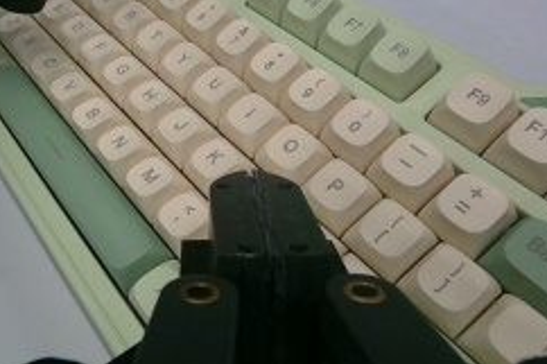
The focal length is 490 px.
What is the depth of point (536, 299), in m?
0.11
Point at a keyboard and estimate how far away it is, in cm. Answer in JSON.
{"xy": [200, 64], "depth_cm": 17.6}
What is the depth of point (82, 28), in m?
0.20
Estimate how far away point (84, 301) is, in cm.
14.4
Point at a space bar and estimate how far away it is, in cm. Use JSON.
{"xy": [123, 240], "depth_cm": 14.6}
